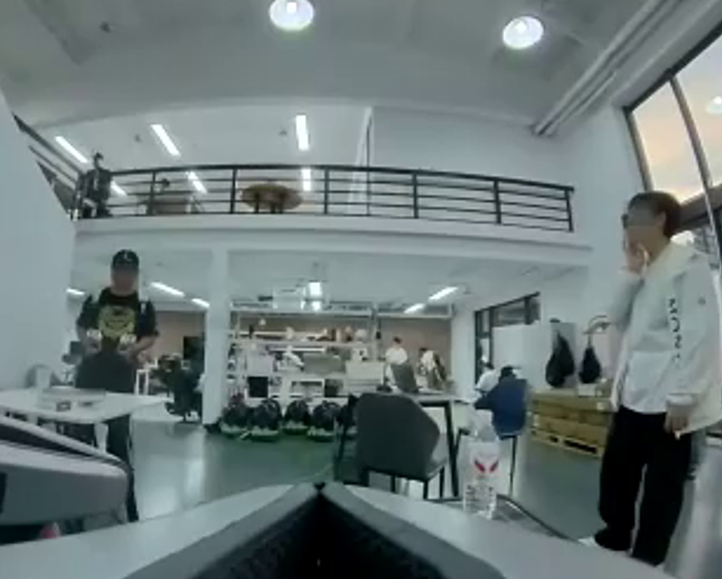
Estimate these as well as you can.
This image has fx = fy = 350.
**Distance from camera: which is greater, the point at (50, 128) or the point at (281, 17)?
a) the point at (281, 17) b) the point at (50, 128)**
b

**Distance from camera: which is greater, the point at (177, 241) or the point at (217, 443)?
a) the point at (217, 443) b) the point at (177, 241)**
b

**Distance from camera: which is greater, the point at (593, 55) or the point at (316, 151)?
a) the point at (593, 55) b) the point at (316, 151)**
b

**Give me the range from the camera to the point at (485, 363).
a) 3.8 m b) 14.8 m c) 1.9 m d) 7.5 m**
d

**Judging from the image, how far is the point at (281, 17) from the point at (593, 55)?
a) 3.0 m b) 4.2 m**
b

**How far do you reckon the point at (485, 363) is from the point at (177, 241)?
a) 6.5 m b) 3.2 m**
a

